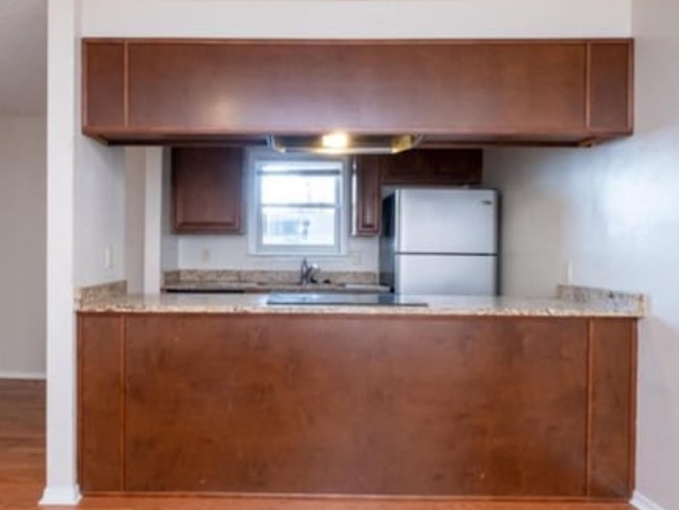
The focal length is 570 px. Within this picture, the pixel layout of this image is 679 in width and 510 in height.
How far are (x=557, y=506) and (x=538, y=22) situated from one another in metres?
2.17

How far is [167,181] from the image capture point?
421 centimetres

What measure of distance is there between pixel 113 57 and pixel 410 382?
200 cm

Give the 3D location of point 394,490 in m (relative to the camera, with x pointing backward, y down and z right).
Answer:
(-2.62, 1.05, 0.24)

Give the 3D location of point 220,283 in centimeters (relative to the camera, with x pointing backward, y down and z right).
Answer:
(-467, 23, -99)

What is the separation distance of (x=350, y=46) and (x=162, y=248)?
2.24m

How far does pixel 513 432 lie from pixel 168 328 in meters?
1.61

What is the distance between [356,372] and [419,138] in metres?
1.14

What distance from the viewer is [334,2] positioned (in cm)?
260

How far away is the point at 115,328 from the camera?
2501mm

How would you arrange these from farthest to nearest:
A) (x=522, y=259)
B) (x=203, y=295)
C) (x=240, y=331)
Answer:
(x=522, y=259)
(x=203, y=295)
(x=240, y=331)

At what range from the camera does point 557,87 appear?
8.69 ft

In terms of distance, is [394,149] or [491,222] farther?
[491,222]

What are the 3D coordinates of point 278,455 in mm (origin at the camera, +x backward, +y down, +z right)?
(-2584, 902, -279)

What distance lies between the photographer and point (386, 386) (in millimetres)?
2606

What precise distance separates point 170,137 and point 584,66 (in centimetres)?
194

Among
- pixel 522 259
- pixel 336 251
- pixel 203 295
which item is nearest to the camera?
pixel 203 295

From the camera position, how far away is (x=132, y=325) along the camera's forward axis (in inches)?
98.9

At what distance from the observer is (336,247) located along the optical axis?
4.88 metres

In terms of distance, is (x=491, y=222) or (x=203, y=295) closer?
(x=203, y=295)

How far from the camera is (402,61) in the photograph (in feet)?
8.58

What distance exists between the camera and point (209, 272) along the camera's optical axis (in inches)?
186
